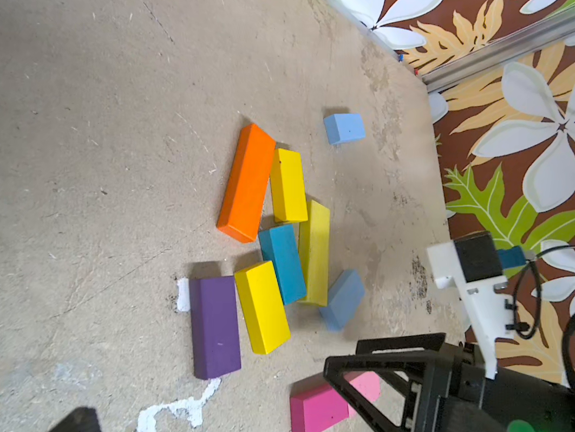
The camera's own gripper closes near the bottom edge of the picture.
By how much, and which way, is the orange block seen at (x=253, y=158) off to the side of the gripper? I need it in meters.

0.022 m left

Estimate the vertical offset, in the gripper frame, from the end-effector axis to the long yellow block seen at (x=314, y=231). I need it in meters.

0.072 m down

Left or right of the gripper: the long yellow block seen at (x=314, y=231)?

right

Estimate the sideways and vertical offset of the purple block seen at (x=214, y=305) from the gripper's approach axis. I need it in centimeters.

4.5 cm left, then 6.8 cm down

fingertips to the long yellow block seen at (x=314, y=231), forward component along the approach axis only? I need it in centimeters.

approximately 23.7 cm

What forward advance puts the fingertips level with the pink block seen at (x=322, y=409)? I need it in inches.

approximately 5.6 in

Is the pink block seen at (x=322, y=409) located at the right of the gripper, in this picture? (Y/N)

Y

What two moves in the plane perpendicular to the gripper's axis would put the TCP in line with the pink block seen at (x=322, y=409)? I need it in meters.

0.034 m right, then 0.179 m down

